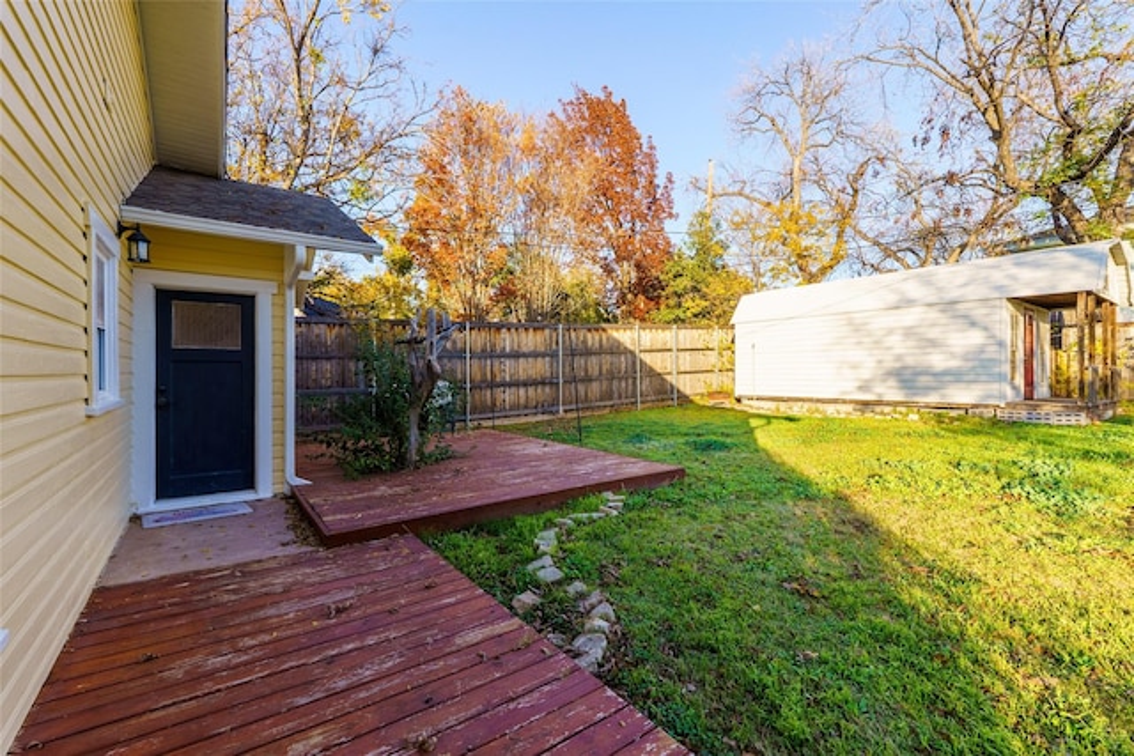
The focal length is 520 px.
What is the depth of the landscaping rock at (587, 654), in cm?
231.6
